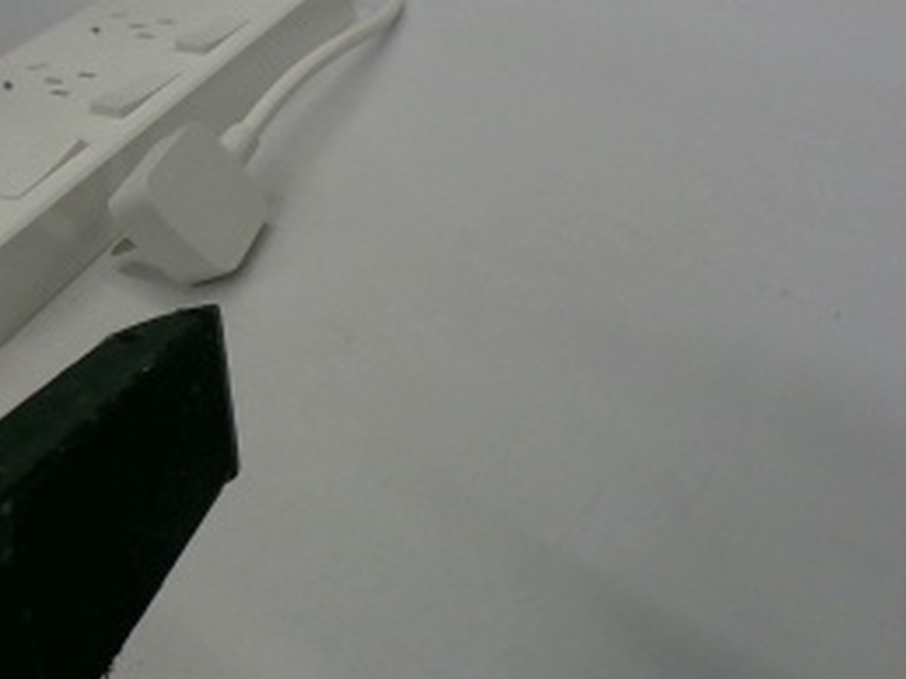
Q1. Estimate the distance from the camera to the plug. Measure in cm. Round it.
A1. about 20 centimeters

Q2. Give me the width of the plug, please. Measure in cm. Round it.
A2. about 4 centimeters

